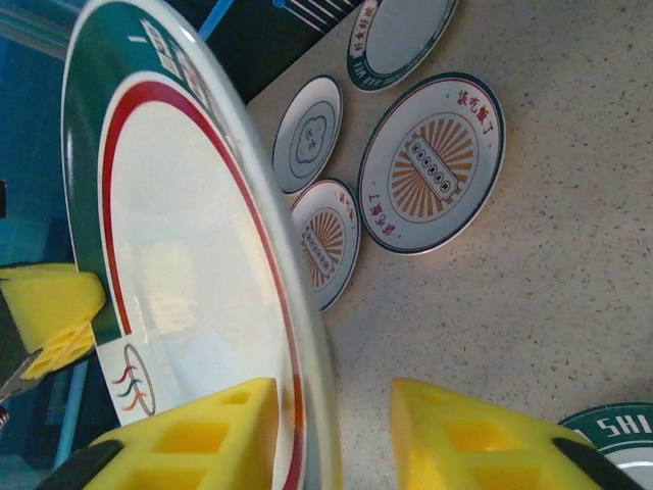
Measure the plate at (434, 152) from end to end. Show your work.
Actual span ≈ 17.5 cm
Opposite edges: (388, 249), (474, 78)
Apparent span = √((474 − 388)² + (249 − 78)²) = 191 px
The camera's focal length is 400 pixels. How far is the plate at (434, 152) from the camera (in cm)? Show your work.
Distance from the camera = focal length × actual span / apparent span = 400 × 17.5 / 191 = 36.6 cm
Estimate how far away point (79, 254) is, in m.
0.187
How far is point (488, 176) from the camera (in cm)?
33.0
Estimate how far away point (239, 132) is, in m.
0.065
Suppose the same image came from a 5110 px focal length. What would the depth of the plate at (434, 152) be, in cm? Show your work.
Distance from the camera = focal length × actual span / apparent span = 5110 × 17.5 / 191 = 468.2 cm
